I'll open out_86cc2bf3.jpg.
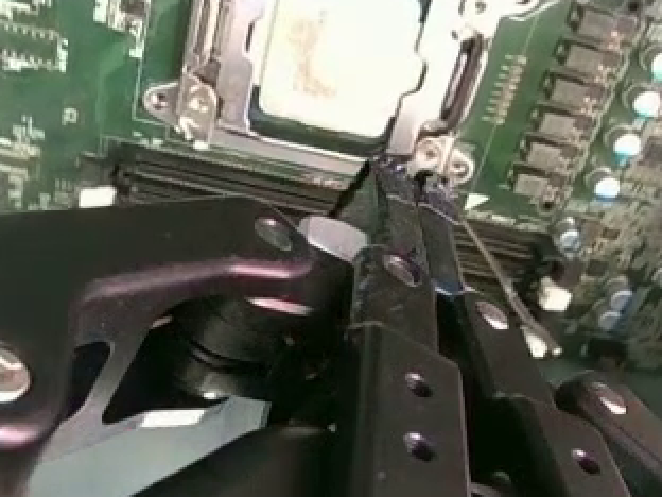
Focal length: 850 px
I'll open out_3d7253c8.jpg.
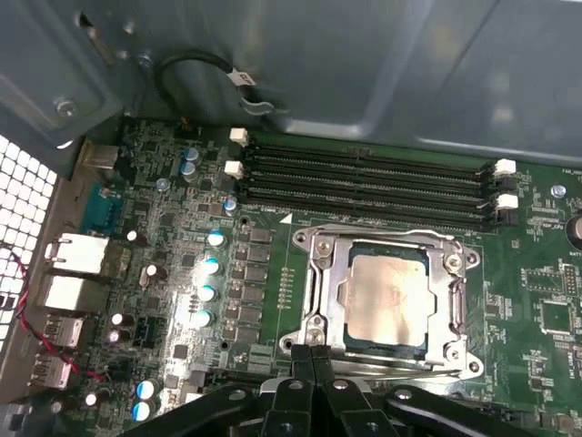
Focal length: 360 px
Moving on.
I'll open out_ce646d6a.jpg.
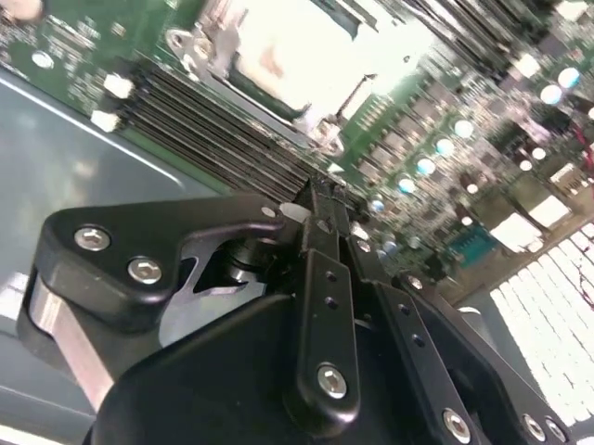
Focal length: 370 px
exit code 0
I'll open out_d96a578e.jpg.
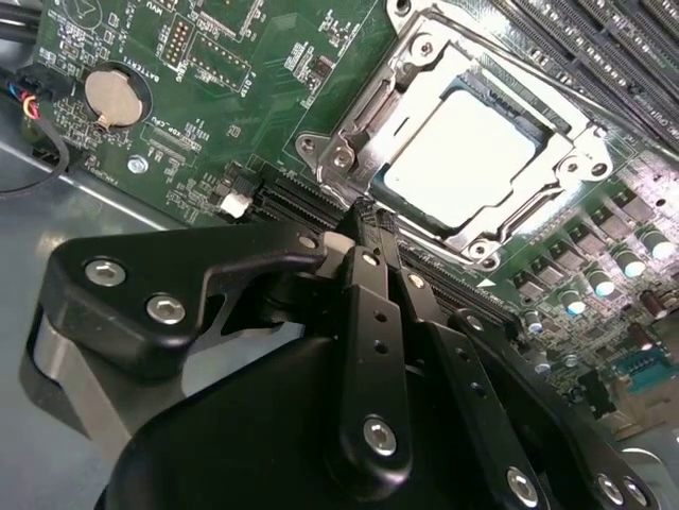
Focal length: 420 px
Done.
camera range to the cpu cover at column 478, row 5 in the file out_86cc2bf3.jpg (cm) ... 23.2
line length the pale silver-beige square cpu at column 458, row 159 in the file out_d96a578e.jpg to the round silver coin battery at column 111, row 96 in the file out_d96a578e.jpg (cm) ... 12.4
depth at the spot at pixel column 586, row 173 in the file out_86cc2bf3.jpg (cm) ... 26.4
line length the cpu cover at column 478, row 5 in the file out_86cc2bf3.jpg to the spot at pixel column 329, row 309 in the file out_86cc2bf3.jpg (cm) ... 14.5
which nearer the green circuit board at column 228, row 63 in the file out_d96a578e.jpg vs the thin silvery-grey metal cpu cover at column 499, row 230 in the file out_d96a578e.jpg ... green circuit board
